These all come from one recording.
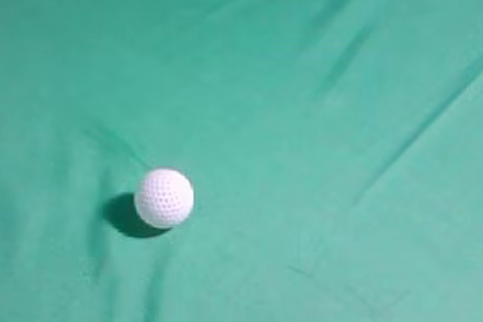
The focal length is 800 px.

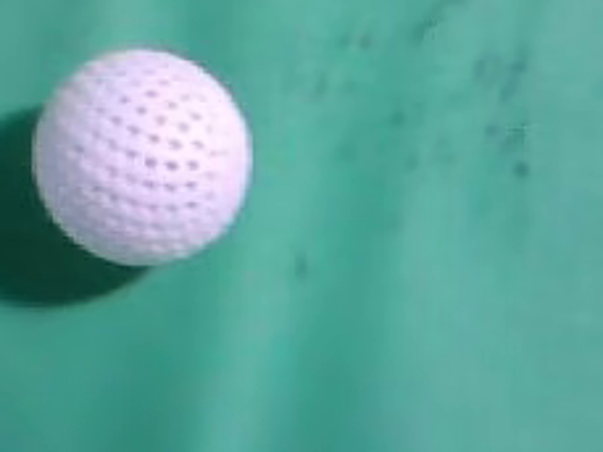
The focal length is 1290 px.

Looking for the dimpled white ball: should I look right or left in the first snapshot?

Left

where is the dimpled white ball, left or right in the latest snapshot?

Left

